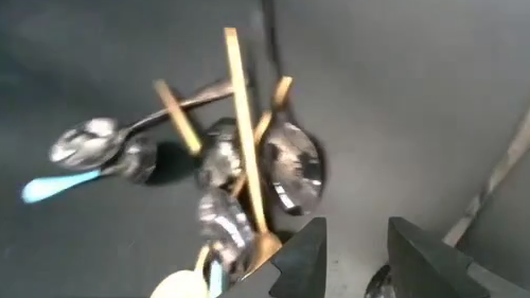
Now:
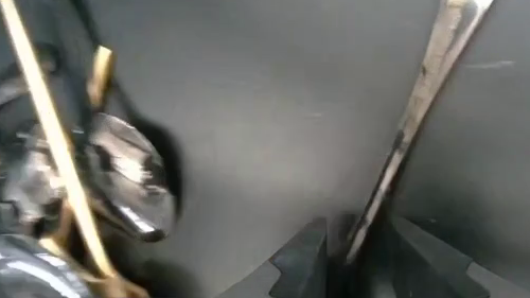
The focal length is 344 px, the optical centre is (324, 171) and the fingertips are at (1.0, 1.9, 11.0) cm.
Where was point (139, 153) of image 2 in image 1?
[298, 151]
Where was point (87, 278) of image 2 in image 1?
[253, 230]
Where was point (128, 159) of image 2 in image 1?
[290, 154]
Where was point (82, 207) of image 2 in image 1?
[253, 182]
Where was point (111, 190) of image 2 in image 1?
[274, 174]
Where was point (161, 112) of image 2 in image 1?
[318, 127]
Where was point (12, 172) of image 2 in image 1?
[208, 153]
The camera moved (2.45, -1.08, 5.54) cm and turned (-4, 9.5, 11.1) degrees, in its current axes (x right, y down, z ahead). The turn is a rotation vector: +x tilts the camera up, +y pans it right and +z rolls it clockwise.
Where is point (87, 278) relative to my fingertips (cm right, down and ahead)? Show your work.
In image 1: (253, 230)
Lens distortion: small
With the camera's turn undone = (253, 230) rotated by (4, -9.5, -11.1) degrees = (203, 226)
Parallax in x = 203 − 87 = 116 px
Pixels from centre = 203 − 324 = -121 px
Depth = (focal length × move right − pixels from centre × move ahead) ÷ parallax = (344 × 2.45 − (-121) × 5.54) ÷ 116 = (842.8 − (-670.34)) ÷ 116 = 1513.14 ÷ 116 = 13.0 cm
Right of the camera ≈ -9.1 cm
Down from the camera ≈ 4.1 cm
From the fingertips = (right, down, depth) − fingertips = (-9.1, 4.1, 13.0) − (1.0, 1.9, 11.0) = (-10.1, 2.2, 2.0) cm
Would the fingertips close on that exact spot? no
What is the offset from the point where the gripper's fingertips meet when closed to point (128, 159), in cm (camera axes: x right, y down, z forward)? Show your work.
In image 1: (290, 154)
Lens distortion: small
With the camera's turn undone = (290, 154) rotated by (4, -9.5, -11.1) degrees = (226, 142)
Parallax in x = 226 − 128 = 98 px
Pixels from centre = 226 − 324 = -98 px
Depth = (focal length × move right − pixels from centre × move ahead) ÷ parallax = (344 × 2.45 − (-98) × 5.54) ÷ 98 = (842.8 − (-542.92)) ÷ 98 = 1385.72 ÷ 98 = 14.1 cm
Right of the camera = (x − centre x) × depth ÷ focal length = (128 − 324) × 14.1 ÷ 344 = -8.0 cm
Down from the camera = (y − centre y) × depth ÷ focal length = (159 − 171) × 14.1 ÷ 344 = -0.5 cm
From the fingertips = (right, down, depth) − fingertips = (-8.0, -0.5, 14.1) − (1.0, 1.9, 11.0) = (-9.0, -2.4, 3.1) cm
Would the fingertips close on that exact spot? no
